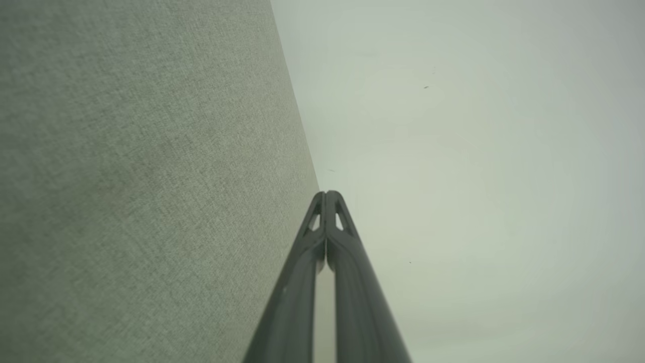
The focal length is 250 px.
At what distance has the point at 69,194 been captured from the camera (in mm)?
116

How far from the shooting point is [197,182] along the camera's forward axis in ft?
0.64

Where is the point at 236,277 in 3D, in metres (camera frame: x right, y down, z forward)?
(-0.080, 0.080, 0.228)

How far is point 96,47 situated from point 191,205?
0.366ft

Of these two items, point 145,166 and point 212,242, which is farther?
point 212,242

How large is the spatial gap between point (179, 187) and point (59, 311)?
0.310 ft

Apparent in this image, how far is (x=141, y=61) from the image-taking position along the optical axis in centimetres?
15.8

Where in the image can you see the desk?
[126,177]

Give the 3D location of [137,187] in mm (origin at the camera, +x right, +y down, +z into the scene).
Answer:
(-114, -3, 149)

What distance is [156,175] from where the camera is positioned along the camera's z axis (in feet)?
0.53

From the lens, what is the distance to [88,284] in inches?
4.75

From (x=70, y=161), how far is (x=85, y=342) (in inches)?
3.62

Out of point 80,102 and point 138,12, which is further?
point 138,12

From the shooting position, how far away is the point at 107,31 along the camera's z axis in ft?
0.45

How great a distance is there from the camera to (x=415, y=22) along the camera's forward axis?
0.42 m

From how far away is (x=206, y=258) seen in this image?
19.7 centimetres

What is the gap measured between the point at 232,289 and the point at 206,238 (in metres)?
0.06

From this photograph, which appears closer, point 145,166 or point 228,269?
point 145,166
